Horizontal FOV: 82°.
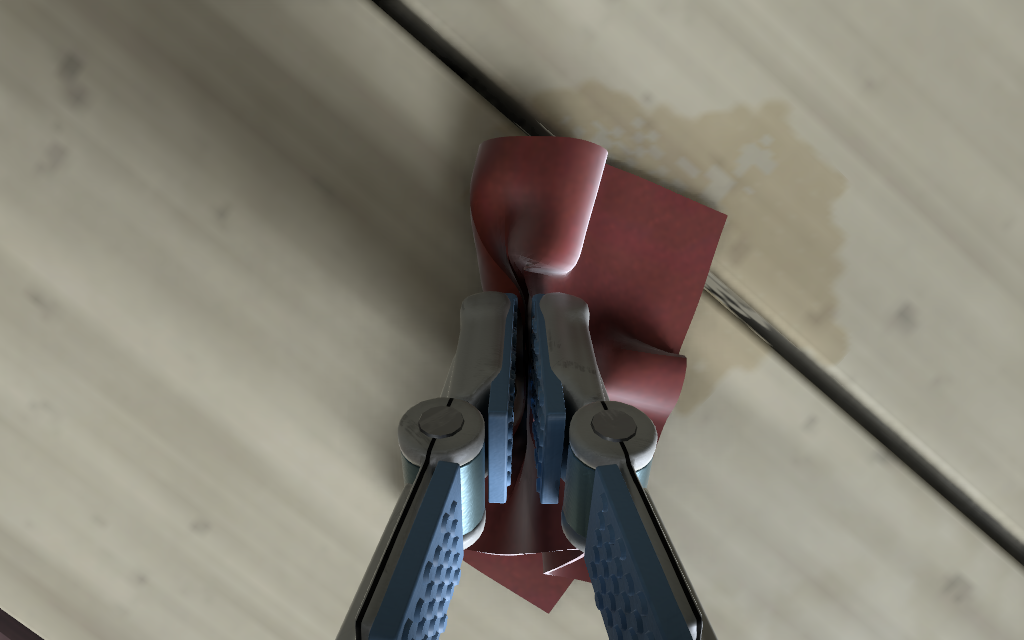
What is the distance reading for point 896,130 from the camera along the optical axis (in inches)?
5.79

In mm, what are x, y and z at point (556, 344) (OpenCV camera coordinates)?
(9, 5, 122)

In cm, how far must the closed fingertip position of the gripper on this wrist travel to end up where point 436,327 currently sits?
3.0

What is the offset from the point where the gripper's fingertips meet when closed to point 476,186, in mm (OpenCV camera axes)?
(-11, -43, 5)

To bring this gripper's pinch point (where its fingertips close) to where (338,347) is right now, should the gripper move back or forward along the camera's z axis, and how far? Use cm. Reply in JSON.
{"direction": "forward", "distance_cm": 1.9}

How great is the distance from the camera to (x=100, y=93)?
0.147 metres

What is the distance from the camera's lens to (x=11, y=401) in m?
0.157

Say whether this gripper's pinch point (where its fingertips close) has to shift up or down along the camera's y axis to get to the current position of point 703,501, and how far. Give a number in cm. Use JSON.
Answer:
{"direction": "down", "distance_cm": 3.8}

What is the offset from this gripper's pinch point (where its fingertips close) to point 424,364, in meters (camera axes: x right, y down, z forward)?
(-0.026, 0.001, 0.020)

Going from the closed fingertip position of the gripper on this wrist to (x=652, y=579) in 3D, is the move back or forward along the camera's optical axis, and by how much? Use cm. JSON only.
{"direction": "back", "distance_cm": 5.9}

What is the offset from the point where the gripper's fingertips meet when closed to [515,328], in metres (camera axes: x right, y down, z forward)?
(-0.002, -0.009, 0.002)

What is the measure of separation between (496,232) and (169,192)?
84 millimetres

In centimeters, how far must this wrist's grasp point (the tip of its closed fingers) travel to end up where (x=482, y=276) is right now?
2.6

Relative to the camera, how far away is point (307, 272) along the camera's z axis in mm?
152

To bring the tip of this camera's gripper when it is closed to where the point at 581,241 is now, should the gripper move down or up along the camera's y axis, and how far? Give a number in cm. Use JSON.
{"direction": "up", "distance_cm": 2.9}

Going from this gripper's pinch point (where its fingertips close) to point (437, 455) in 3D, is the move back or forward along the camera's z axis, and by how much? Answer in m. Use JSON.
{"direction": "back", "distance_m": 0.041}

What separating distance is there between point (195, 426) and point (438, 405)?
0.091m

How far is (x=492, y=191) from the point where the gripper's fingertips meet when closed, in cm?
4.3

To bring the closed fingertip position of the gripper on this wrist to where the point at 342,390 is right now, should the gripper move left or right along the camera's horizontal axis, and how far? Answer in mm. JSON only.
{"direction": "left", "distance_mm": 48}

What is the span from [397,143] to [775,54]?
9.6cm
